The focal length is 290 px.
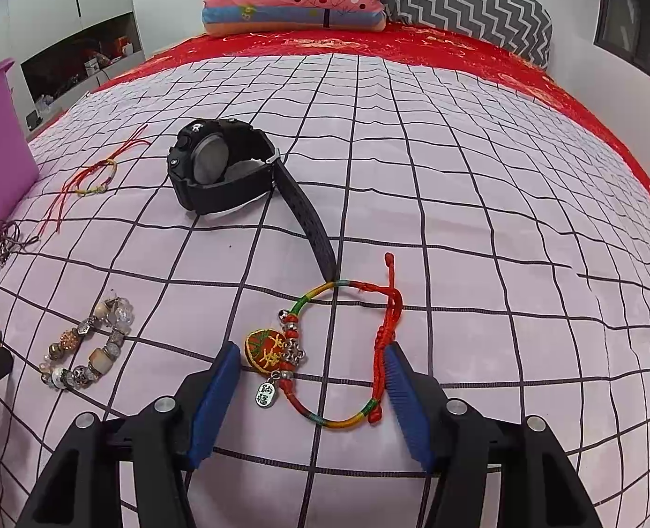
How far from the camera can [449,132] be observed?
23.8 centimetres

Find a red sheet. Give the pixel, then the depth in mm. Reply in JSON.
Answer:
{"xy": [427, 52], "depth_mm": 593}

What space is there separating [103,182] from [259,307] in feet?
0.672

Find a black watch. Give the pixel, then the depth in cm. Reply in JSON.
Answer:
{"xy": [212, 169], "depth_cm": 16.5}

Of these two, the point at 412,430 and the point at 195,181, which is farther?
the point at 195,181

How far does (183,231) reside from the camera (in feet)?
0.536

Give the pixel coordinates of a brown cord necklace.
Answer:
(5, 241)

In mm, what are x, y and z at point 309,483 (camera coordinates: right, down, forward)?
(-5, 81, 84)

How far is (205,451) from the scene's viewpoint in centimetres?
6.2

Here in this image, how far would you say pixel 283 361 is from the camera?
0.364ft

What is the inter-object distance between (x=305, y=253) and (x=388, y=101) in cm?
24.4

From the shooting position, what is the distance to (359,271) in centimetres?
14.4

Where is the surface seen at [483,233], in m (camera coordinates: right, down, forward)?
(0.100, -0.020, 0.161)

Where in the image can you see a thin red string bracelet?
(93, 177)

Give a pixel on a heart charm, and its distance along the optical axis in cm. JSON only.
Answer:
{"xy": [266, 352], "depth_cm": 11.2}

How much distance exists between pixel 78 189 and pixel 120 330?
0.183m

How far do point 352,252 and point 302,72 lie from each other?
351mm

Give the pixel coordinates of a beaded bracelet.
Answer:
[90,345]

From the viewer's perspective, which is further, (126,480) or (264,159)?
(264,159)

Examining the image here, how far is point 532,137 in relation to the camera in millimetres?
284

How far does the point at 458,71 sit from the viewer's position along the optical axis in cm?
43.7

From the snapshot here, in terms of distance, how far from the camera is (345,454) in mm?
91

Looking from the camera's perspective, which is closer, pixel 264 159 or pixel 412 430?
pixel 412 430
